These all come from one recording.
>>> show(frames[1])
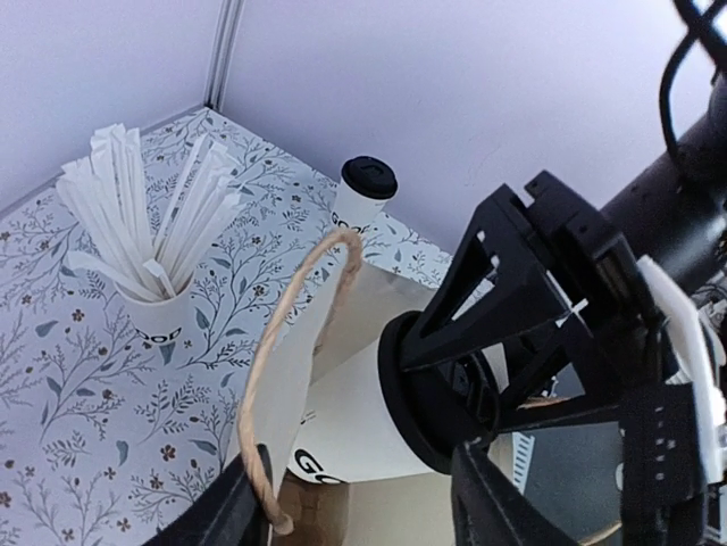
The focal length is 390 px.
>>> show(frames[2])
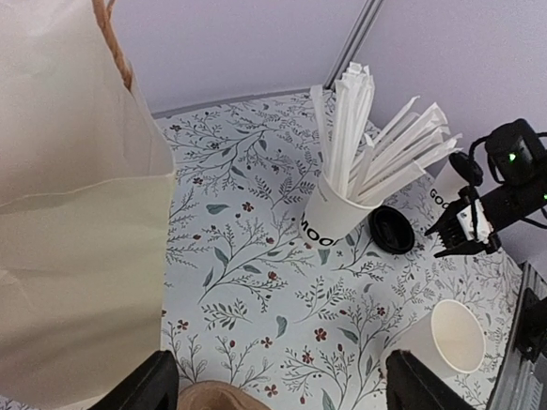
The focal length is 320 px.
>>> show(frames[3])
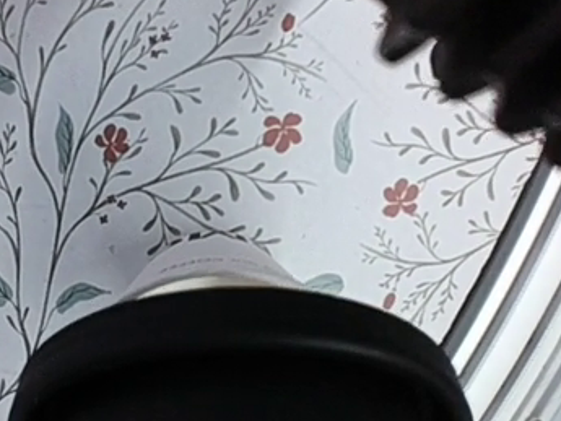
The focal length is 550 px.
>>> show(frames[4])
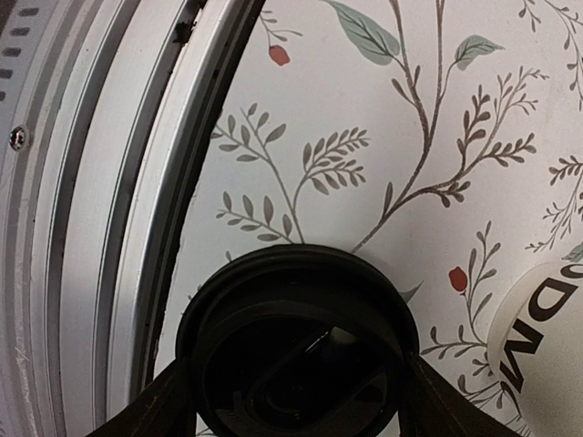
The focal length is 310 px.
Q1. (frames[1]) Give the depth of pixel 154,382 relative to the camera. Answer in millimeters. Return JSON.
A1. {"value_mm": 376}

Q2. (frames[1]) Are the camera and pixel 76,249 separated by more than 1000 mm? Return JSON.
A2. {"value": false}

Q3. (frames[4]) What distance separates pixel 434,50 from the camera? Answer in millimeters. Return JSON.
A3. {"value_mm": 96}

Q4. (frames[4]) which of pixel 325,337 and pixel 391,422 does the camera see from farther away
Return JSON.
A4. {"value": "pixel 391,422"}

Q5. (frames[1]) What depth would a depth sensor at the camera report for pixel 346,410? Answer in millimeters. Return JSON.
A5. {"value_mm": 172}

